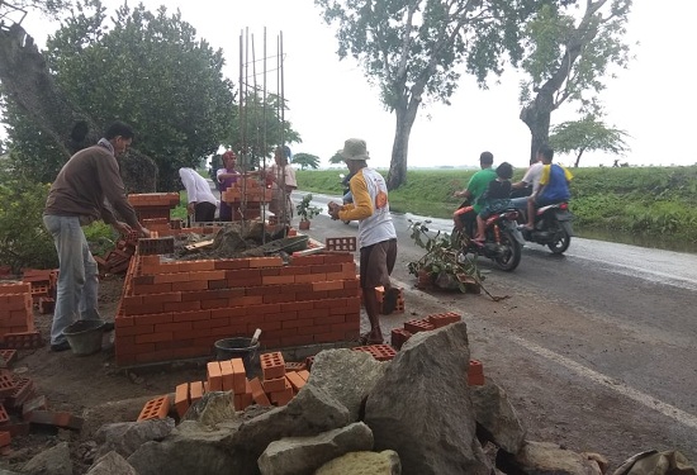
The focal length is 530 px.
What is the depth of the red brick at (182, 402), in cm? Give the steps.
Endpoints: (181, 383), (181, 417)
Physical size ≈ 18.8 cm
Apparent size = 417 − 383 = 34 px
Distance from the camera = focal length × physical size ÷ apparent size = 530 × 18.8 ÷ 34 = 293.1 cm
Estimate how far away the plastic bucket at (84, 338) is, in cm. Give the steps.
Endpoints: (64, 335), (103, 335)
Physical size ≈ 31.4 cm
Apparent size = 103 − 64 = 39 px
Distance from the camera = focal length × physical size ÷ apparent size = 530 × 31.4 ÷ 39 = 426.7 cm
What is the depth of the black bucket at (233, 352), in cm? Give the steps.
Endpoints: (213, 348), (259, 348)
Physical size ≈ 31.7 cm
Apparent size = 259 − 213 = 46 px
Distance from the camera = focal length × physical size ÷ apparent size = 530 × 31.7 ÷ 46 = 365.2 cm
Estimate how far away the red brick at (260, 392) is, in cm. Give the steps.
Endpoints: (252, 378), (265, 406)
Physical size ≈ 17.7 cm
Apparent size = √((265 − 252)² + (406 − 378)²) = 31 px
Distance from the camera = focal length × physical size ÷ apparent size = 530 × 17.7 ÷ 31 = 302.6 cm
